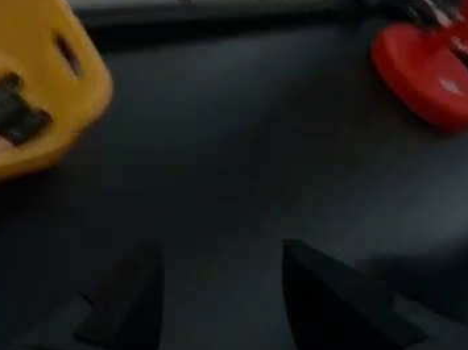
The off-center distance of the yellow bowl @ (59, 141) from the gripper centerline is 6.8 centimeters to the left.
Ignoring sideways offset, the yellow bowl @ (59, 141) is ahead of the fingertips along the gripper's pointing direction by 10.8 centimeters.
